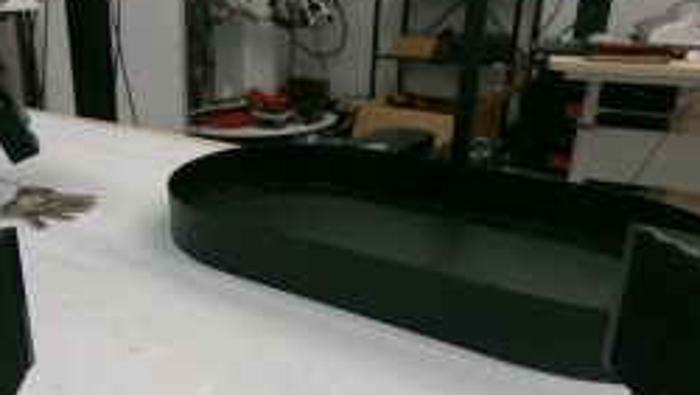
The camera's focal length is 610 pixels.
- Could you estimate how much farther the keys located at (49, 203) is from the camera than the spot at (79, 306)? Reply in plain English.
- Behind the spot at (79, 306), at a greater camera distance, sits the keys located at (49, 203), by 12.0 cm.
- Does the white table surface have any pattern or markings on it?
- It is mostly plain white, with a few faint specks or smudges.
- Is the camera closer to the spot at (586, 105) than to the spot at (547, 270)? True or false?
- False.
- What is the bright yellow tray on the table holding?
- The tray is black, and it looks empty.
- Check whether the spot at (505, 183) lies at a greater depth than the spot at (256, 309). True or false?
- True.
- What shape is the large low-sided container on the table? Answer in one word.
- Oval
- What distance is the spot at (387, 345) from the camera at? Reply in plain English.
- Measured from the camera, the spot at (387, 345) is 24.7 cm away.
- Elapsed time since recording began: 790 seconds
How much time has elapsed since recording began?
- 790 seconds
